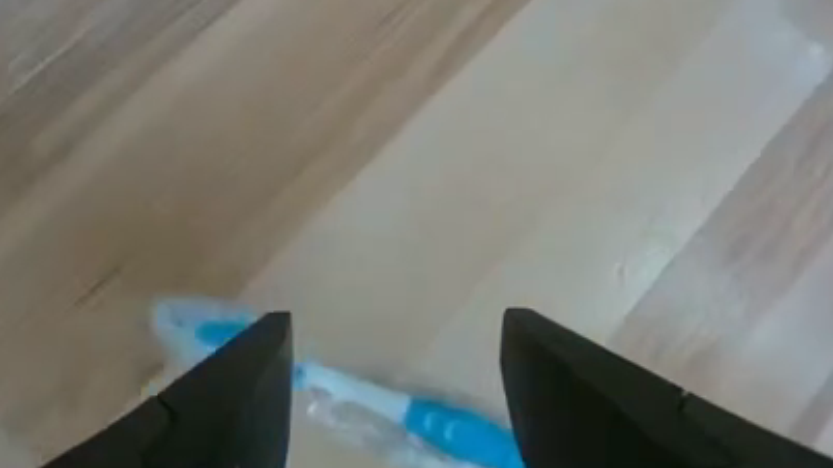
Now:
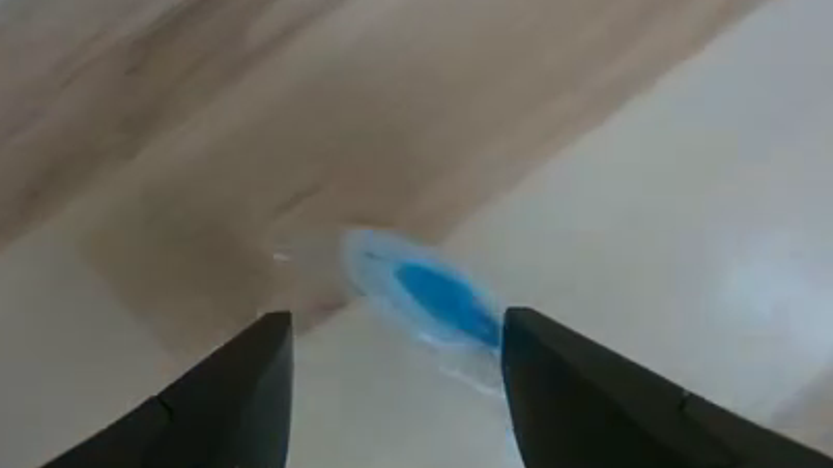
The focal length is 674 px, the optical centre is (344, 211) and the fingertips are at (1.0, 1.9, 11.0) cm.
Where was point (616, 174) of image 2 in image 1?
[382, 214]
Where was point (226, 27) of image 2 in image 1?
[7, 152]
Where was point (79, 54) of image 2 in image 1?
out of view
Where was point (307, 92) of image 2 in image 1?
[95, 189]
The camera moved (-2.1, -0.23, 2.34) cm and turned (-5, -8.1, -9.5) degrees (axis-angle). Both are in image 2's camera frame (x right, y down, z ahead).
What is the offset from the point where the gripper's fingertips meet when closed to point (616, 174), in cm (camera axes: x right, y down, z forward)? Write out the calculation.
In image 1: (382, 214)
Lens distortion: small
Corrected for the turn = (382, 214) rotated by (5, 8.1, 9.5) degrees = (483, 169)
Parallax in x = 483 - 616 = -133 px
Pixels from centre = 483 - 344 = 139 px
Depth = (focal length * move right - pixels from centre * move ahead) / parallax = (674 * (-2.1) - 139 * 2.34) / (-133) = (-1415.4 - 325.26) / (-133) = -1740.66 / (-133) = 13.1 cm
Right of the camera = (x - centre x) * depth / focal length = (616 - 344) * 13.1 / 674 = 5.3 cm
Down from the camera = (y - centre y) * depth / focal length = (174 - 211) * 13.1 / 674 = -0.7 cm
Offset = (right, down, depth) - fingertips = (5.3, -0.7, 13.1) - (1.0, 1.9, 11.0) = (4.3, -2.6, 2.1) cm
Between the fingers? no
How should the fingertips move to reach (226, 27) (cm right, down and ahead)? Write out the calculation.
In image 1: (7, 152)
Lens distortion: small
Corrected for the turn = (7, 152) rotated by (5, 8.1, 9.5) degrees = (133, 52)
Parallax in x = 133 - 226 = -93 px
Pixels from centre = 133 - 344 = -211 px
Depth = (focal length * move right - pixels from centre * move ahead) / parallax = (674 * (-2.1) - (-211) * 2.34) / (-93) = (-1415.4 - (-493.74)) / (-93) = -921.66 / (-93) = 9.9 cm
Right of the camera = (x - centre x) * depth / focal length = (226 - 344) * 9.9 / 674 = -1.7 cm
Down from the camera = (y - centre y) * depth / focal length = (27 - 211) * 9.9 / 674 = -2.7 cm
Offset = (right, down, depth) - fingertips = (-1.7, -2.7, 9.9) - (1.0, 1.9, 11.0) = (-2.7, -4.6, -1.1) cm
Between the fingers? no
